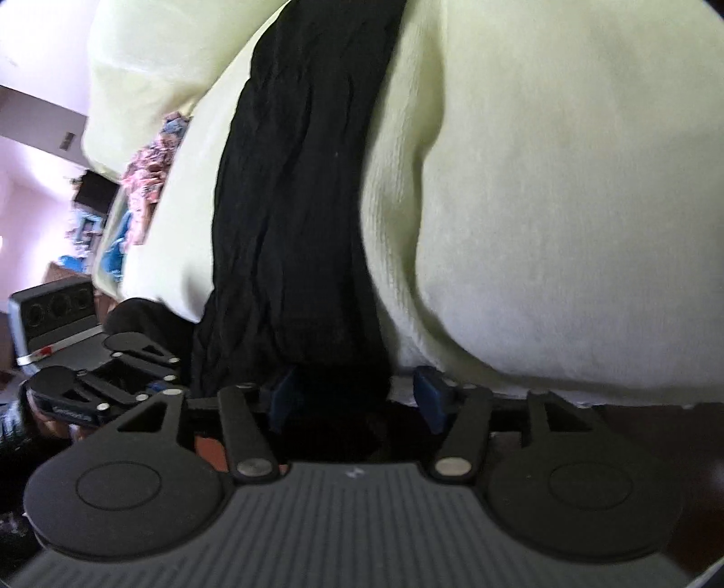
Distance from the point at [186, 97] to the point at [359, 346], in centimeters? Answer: 100.4
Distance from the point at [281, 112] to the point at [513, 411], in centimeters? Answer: 20.0
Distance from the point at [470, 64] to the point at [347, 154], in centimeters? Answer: 6.8
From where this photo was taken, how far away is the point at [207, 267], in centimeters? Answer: 24.4
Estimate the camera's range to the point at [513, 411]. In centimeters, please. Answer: 7.9
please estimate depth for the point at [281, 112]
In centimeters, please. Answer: 18.7
